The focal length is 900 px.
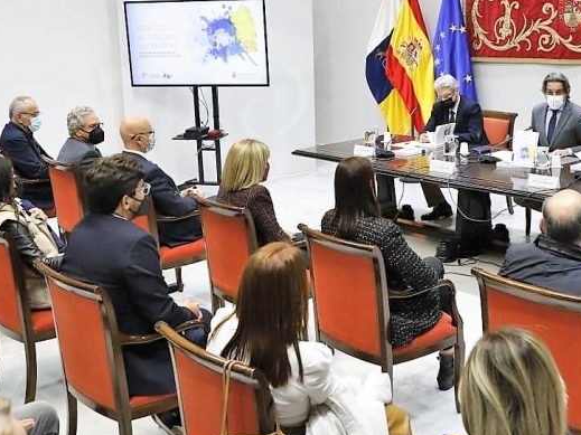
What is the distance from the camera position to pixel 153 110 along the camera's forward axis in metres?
8.39

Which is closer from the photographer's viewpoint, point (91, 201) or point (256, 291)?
point (256, 291)

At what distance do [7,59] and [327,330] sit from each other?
5079mm

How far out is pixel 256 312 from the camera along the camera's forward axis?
2.35m

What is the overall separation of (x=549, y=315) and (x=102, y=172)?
162 cm

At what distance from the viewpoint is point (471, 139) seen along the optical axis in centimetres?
628

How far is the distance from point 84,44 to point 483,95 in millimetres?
3599

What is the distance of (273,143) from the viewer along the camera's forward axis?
8.79 meters

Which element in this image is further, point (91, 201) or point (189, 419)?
point (91, 201)

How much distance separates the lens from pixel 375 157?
5.98 metres

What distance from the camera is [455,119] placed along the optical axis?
635cm

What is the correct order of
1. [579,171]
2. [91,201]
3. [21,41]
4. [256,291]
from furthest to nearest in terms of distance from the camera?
[21,41] > [579,171] > [91,201] > [256,291]

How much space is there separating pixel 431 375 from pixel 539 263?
1.28 metres

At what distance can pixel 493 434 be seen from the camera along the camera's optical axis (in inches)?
64.1

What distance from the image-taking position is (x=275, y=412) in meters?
2.32

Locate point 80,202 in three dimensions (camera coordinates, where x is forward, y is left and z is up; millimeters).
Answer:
(5415, 1250, 85)

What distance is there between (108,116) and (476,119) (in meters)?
3.63

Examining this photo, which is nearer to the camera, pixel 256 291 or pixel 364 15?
pixel 256 291

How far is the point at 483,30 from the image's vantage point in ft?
26.2

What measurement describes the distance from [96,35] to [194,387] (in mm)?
6260

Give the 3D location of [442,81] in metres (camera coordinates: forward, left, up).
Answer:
(6.26, -1.06, 0.95)

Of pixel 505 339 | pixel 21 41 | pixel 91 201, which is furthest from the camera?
pixel 21 41

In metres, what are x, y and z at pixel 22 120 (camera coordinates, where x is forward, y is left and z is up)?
(6.08, 1.77, 0.64)
